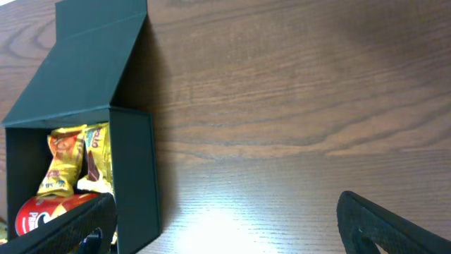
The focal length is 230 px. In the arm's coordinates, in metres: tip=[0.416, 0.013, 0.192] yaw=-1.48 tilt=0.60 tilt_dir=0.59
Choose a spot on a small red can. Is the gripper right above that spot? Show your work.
Small red can: pixel (41, 209)
Where the gripper would land: (274, 168)
Error right in the picture ≈ -0.312 m
Error up in the picture ≈ -0.063 m
Picture right, in the arm's axes = (cos(yaw), sin(yaw)) = (cos(-1.48), sin(-1.48)) = (0.091, -0.996)
Picture up, in the arm's axes = (-sin(yaw), cos(yaw)) = (0.996, 0.091)
Move = error right · picture right + error up · picture up = -0.312 · (0.091, -0.996) + (-0.063) · (0.996, 0.091) = (-0.091, 0.305) m
New position = tip + move = (0.416, 0.013) + (-0.091, 0.305) = (0.325, 0.318) m
Distance to move = √((-0.091)² + 0.305²) = 0.318 m
Lined up (within 0.02 m)? 0.318 ≥ 0.02, so no
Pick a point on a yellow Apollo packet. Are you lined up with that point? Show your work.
Yellow Apollo packet: pixel (65, 138)
Where the gripper would land: (274, 168)
Error right in the picture ≈ -0.323 m
Error up in the picture ≈ 0.036 m
Picture right, in the arm's axes = (cos(yaw), sin(yaw)) = (cos(-1.48), sin(-1.48)) = (0.091, -0.996)
Picture up, in the arm's axes = (-sin(yaw), cos(yaw)) = (0.996, 0.091)
Move = error right · picture right + error up · picture up = -0.323 · (0.091, -0.996) + 0.036 · (0.996, 0.091) = (0.006, 0.325) m
New position = tip + move = (0.416, 0.013) + (0.006, 0.325) = (0.422, 0.338) m
Distance to move = √(0.006² + 0.325²) = 0.325 m
Lined up (within 0.02 m)? 0.325 ≥ 0.02, so no
